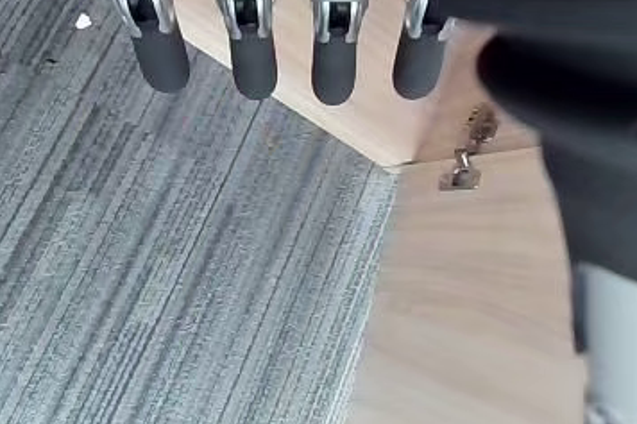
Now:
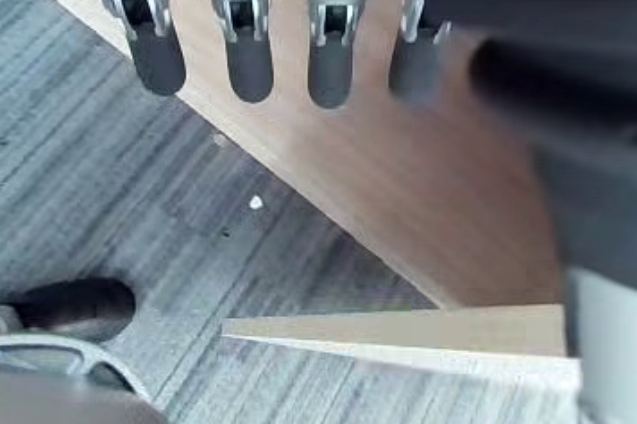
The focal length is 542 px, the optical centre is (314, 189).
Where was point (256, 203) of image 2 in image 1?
[84, 22]
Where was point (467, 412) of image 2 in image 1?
[346, 218]
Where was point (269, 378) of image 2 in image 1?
[130, 209]
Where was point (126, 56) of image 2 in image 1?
out of view
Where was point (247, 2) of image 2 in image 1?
on the gripper
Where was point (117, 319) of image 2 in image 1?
out of view
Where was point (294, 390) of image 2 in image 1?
[159, 217]
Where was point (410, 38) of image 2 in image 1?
on the gripper
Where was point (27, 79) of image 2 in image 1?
out of view
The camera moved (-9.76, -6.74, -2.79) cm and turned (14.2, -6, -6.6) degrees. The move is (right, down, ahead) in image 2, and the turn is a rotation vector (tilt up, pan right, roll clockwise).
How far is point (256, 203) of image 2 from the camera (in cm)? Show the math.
Match in image 1: (84, 22)
Lens distortion: small
With the camera's turn undone = (84, 22) rotated by (-14.2, 6, 6.6) degrees = (169, 145)
Disparity in x = 169 − 256 = -87 px
Pixels from centre = 169 − 314 = -145 px
Depth = (focal length × move right − pixels from centre × move ahead) / disparity = (542 × (-9.76) − (-145) × (-2.79)) / (-87) = (-5289.92 − 404.55) / (-87) = -5694.47 / (-87) = 65.5 cm
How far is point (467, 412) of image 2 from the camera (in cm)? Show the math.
Match in image 1: (346, 218)
Lens distortion: small
With the camera's turn undone = (346, 218) rotated by (-14.2, 6, 6.6) degrees = (395, 366)
Disparity in x = 395 − 467 = -72 px
Pixels from centre = 395 − 314 = 81 px
Depth = (focal length × move right − pixels from centre × move ahead) / disparity = (542 × (-9.76) − 81 × (-2.79)) / (-72) = (-5289.92 − (-225.99)) / (-72) = -5063.93 / (-72) = 70.3 cm
